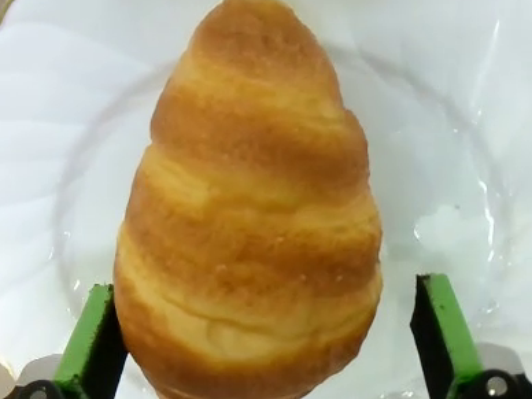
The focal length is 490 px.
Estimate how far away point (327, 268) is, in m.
0.105
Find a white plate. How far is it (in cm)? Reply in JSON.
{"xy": [472, 91], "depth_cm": 11.5}
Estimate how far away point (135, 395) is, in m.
0.171
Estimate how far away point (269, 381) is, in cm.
11.0
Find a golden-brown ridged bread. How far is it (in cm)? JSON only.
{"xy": [247, 269], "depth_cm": 10.1}
